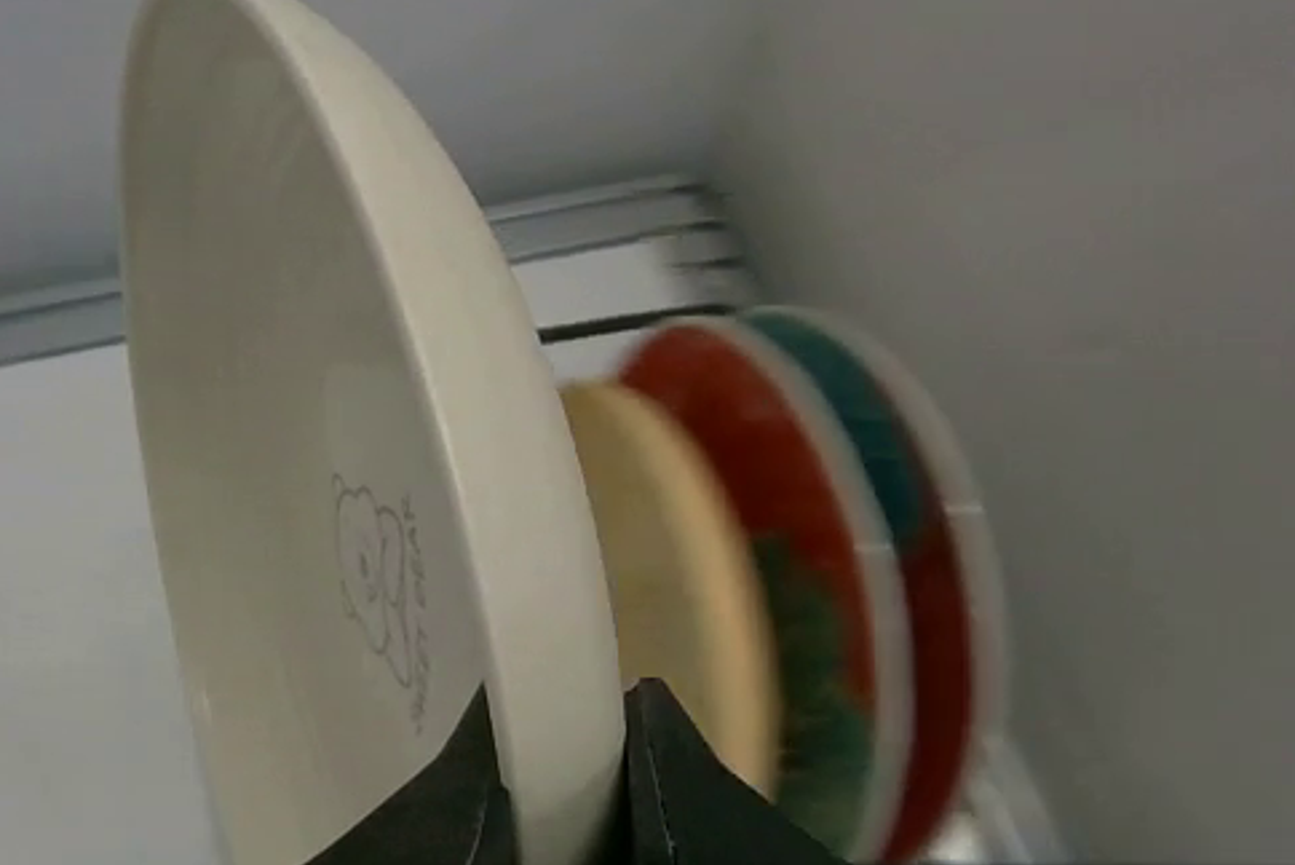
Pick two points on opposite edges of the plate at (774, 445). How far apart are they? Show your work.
Actual size ≈ 16.9 cm
Edges: (705, 319), (892, 823)
Apparent size = √((892 - 705)² + (823 - 319)²) = 538 px
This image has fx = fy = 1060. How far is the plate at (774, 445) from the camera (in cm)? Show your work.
Distance = focal length · actual size / apparent size = 1060 · 16.9 / 538 = 33.3 cm
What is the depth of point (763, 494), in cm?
35.0
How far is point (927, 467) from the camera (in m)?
0.308
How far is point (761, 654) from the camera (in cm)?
30.6
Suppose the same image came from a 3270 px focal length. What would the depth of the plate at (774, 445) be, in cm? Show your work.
Distance = focal length · actual size / apparent size = 3270 · 16.9 / 538 = 102.7 cm
